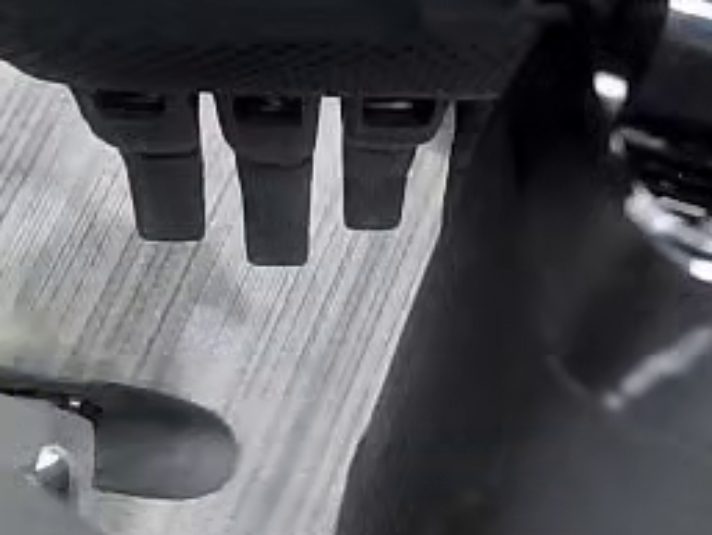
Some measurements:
Q1. Is the gap between the camera and the spot at (x=150, y=139) smaller than 0.3 m?
A1. Yes

Q2. What's the camera depth reading for the spot at (x=117, y=237) in m? Number only.
A2. 0.601

Q3. I want to know how far the spot at (x=646, y=23) is from the spot at (x=710, y=286). I need it in m. Number only.
A3. 0.020

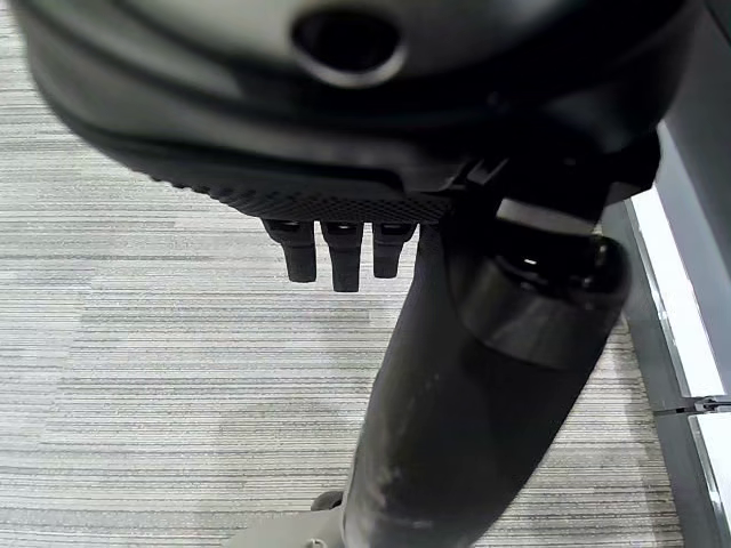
Q4. Is the gap between the camera and the spot at (x=34, y=305) smaller than 0.29 m?
A4. No

Q5. What's the camera depth reading for the spot at (x=300, y=256) in m? Number only.
A5. 0.158

Q6. I want to know how far the spot at (x=260, y=262) is from the spot at (x=583, y=370). I need it in m. Number only.
A6. 0.629

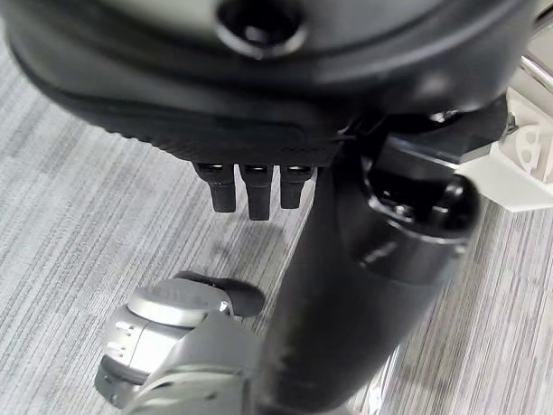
Q7. Is the gap between the camera and the spot at (x=433, y=315) smaller than 1 m?
A7. Yes

Q8. What's the camera depth reading for the spot at (x=253, y=236) in m? Number only.
A8. 0.621

Q9. I want to know how far the spot at (x=238, y=275) is from the spot at (x=520, y=237). I need it in m. Number only.
A9. 0.830

